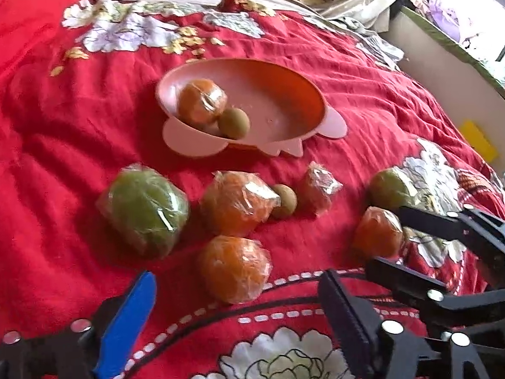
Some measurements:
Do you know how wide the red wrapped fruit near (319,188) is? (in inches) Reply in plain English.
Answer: The width of the red wrapped fruit near (319,188) is 1.0 inches.
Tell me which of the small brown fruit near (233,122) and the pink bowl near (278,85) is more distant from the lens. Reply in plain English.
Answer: Of the small brown fruit near (233,122) and the pink bowl near (278,85), the one farther from the camera is the pink bowl.
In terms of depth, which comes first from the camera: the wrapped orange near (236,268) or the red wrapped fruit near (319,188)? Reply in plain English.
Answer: Of the wrapped orange near (236,268) and the red wrapped fruit near (319,188), nearest the camera position is the wrapped orange.
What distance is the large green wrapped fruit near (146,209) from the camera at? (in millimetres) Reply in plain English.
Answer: Looking through the camera, the large green wrapped fruit near (146,209) is about 130 millimetres away.
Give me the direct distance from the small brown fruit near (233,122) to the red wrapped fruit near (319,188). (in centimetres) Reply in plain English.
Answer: The red wrapped fruit near (319,188) lies at a distance from the small brown fruit near (233,122) of about 8.3 centimetres.
